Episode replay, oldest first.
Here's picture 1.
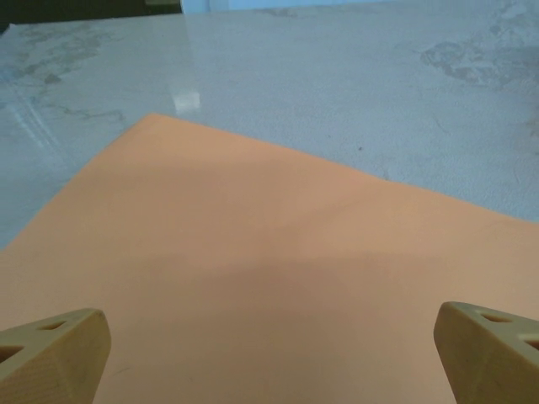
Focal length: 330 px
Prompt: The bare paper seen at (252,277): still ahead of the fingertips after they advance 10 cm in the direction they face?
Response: no

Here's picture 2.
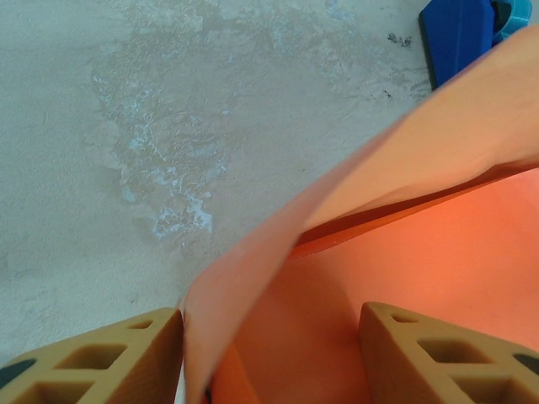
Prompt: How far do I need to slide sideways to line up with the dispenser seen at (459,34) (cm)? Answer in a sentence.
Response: The horizontal offset in the image from the tool tip to the dispenser seen at (459,34) is 18 cm right.

